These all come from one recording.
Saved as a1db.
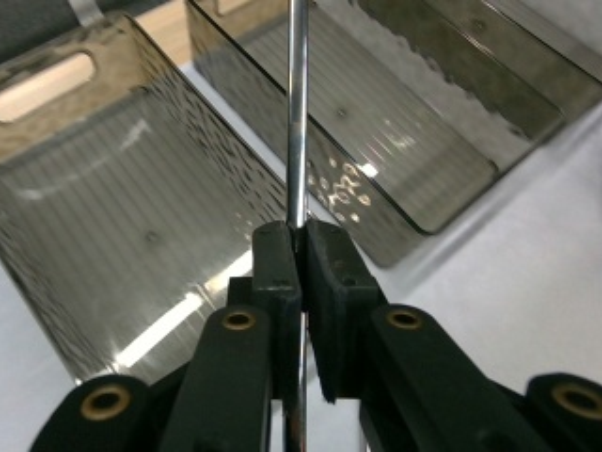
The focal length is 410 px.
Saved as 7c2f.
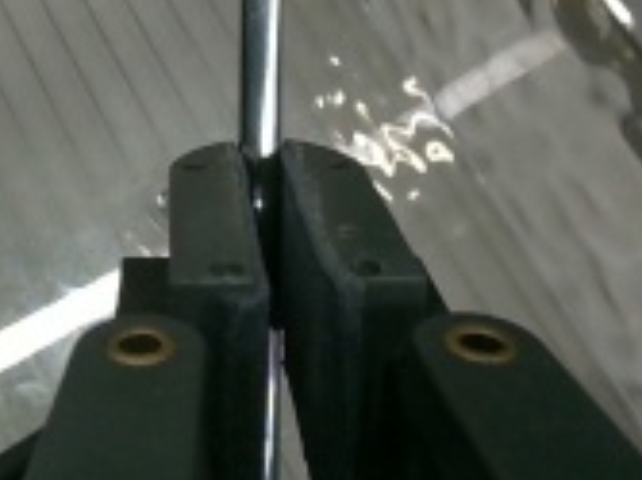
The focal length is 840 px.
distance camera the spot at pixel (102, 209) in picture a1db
about 11.8 inches
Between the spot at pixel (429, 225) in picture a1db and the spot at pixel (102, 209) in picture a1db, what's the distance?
about 10.2 inches
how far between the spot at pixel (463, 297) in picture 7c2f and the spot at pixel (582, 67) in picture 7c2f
about 2.7 inches
